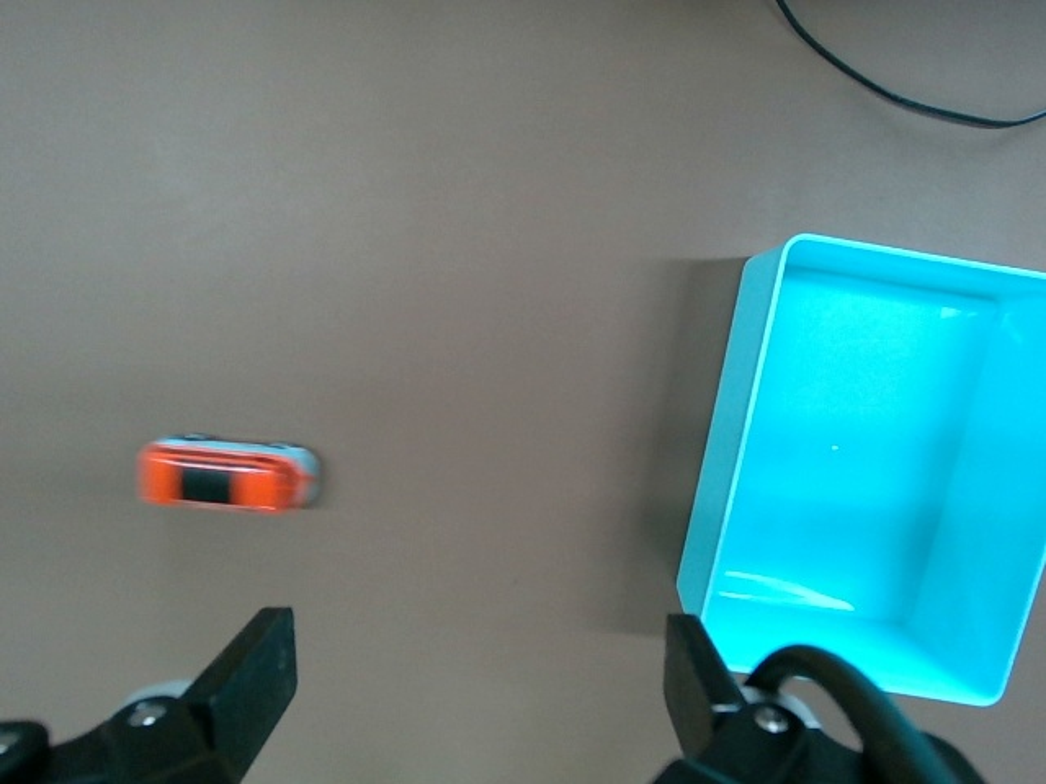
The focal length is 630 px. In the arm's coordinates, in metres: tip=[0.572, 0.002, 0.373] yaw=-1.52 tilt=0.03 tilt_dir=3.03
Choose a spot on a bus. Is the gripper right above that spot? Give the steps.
Bus: pixel (226, 476)
Where the gripper would land: (511, 401)
Offset right in the picture ~ -0.228 m
Offset up in the picture ~ -0.051 m
Picture right, in the arm's axes = (cos(yaw), sin(yaw)) = (cos(-1.52), sin(-1.52)) = (0.051, -0.999)
Picture up, in the arm's axes = (-sin(yaw), cos(yaw)) = (0.999, 0.051)
Move = offset right * picture right + offset up * picture up = -0.228 * (0.051, -0.999) + (-0.051) * (0.999, 0.051) = (-0.063, 0.225) m
Goal = tip + move = (0.572, 0.002) + (-0.063, 0.225) = (0.509, 0.227) m
Distance to move = sqrt((-0.063)**2 + 0.225**2) = 0.234 m
Lined up (within 0.02 m)? 0.234 >= 0.02, so no
